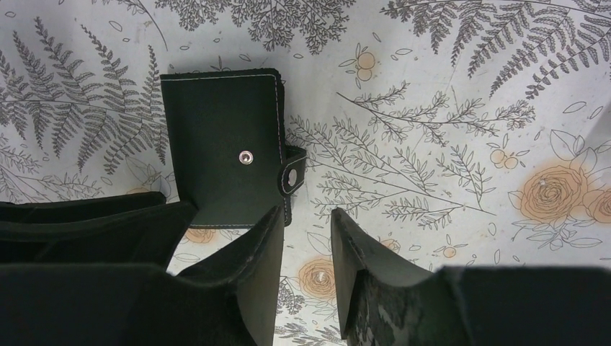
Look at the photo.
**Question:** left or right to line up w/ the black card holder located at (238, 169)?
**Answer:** Pretty sure it's left.

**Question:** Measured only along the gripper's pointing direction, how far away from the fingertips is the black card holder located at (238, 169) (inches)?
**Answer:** 1.9 in from the fingertips.

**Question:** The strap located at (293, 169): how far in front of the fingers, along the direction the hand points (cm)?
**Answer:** I'd say 4.1 cm.

